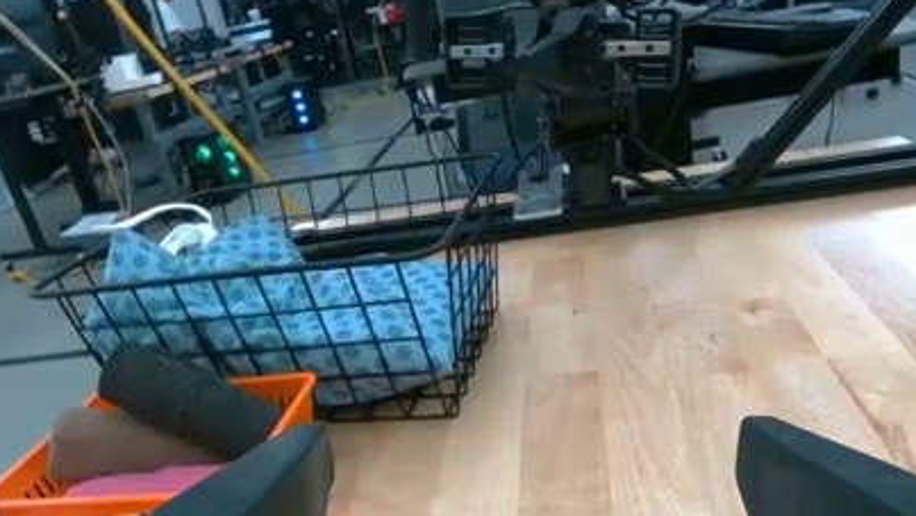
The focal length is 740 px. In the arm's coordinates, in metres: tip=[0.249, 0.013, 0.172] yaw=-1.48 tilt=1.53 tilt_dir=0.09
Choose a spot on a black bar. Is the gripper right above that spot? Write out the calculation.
Black bar: pixel (192, 403)
Spot straight below the gripper: below the picture
Gap right in the picture ≈ -0.186 m
Gap up in the picture ≈ 0.263 m
Picture right, in the arm's axes = (cos(yaw), sin(yaw)) = (cos(-1.48), sin(-1.48)) = (0.091, -0.996)
Picture up, in the arm's axes = (-sin(yaw), cos(yaw)) = (0.996, 0.091)
Move = gap right × picture right + gap up × picture up = -0.186 × (0.091, -0.996) + 0.263 × (0.996, 0.091) = (0.245, 0.209) m
Goal = tip + move = (0.249, 0.013) + (0.245, 0.209) = (0.494, 0.222) m
Distance to move = √(0.245² + 0.209²) = 0.322 m
Lined up (within 0.02 m)? 0.322 ≥ 0.02, so no
